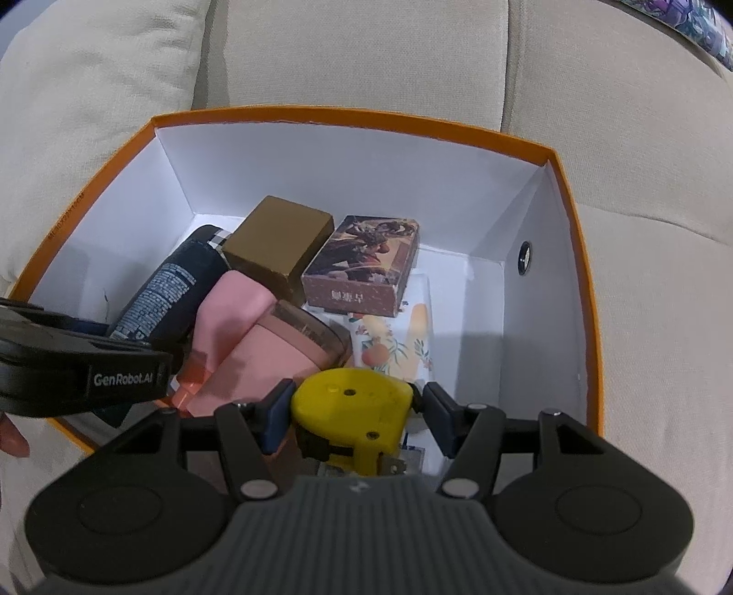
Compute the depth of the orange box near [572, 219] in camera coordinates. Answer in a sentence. I'd estimate 5.3 inches.
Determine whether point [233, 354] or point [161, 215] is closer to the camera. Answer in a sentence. Point [233, 354] sits closer.
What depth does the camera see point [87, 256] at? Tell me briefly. Estimated at 7.1 inches.
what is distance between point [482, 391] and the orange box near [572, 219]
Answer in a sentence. That's roughly 4.6 inches.
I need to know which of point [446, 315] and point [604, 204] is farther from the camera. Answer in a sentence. Point [604, 204], it's more distant.
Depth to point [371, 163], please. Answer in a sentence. I'd say 8.2 inches.
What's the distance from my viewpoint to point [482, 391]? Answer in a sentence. Point [482, 391] sits about 8.0 inches away.
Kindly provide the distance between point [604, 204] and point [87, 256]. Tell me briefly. Roughly 20.5 inches in a straight line.
